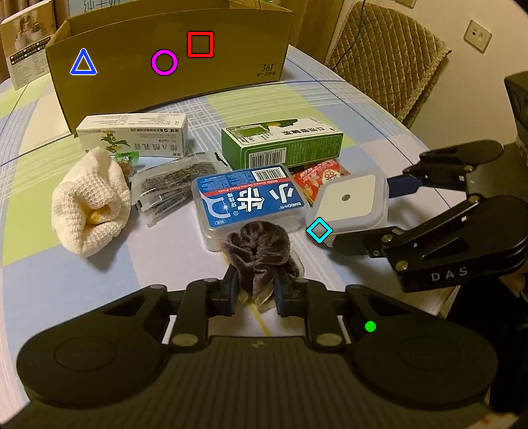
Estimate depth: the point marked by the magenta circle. Roughly 24.6 cm.
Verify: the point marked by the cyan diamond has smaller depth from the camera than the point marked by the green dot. No.
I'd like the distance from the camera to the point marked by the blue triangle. Roughly 18.0 cm.
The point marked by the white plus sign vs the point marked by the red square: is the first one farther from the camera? No.
